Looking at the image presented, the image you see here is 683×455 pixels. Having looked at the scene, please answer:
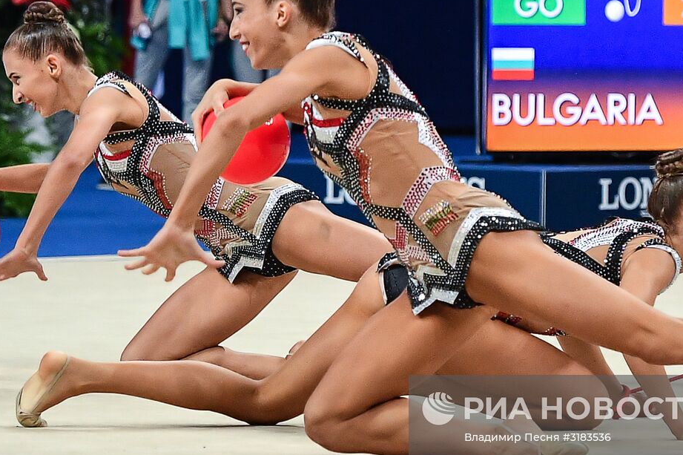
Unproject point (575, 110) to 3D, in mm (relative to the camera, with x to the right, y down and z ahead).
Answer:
(1138, -567, 15928)

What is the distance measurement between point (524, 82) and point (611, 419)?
801 cm

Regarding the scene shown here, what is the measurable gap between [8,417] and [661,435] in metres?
1.61

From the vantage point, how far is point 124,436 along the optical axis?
7.58m

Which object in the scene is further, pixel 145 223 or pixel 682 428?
pixel 145 223

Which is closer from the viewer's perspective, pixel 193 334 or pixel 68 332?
pixel 193 334

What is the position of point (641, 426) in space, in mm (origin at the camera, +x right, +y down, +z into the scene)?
(723, 480, 7899)

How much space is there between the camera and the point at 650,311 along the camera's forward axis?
6.63m

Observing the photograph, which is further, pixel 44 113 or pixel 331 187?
pixel 331 187

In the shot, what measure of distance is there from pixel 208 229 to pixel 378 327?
5.86 ft

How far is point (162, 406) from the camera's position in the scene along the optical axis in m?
8.56

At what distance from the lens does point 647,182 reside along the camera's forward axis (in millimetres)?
16049

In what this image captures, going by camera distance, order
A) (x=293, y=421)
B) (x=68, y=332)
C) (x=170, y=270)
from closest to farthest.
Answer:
(x=170, y=270)
(x=293, y=421)
(x=68, y=332)

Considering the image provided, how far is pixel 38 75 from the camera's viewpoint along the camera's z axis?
8.76m

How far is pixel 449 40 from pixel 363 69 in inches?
934

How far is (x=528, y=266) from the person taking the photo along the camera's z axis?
6.61m

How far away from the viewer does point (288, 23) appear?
23.6ft

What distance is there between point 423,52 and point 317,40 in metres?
23.6

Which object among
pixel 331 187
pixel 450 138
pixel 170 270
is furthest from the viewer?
pixel 450 138

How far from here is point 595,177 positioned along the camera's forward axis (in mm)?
15750

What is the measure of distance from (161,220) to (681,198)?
11.3 metres

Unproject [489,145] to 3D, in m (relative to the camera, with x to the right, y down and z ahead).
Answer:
(0.72, -0.40, 15.88)

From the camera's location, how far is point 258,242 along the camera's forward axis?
851cm
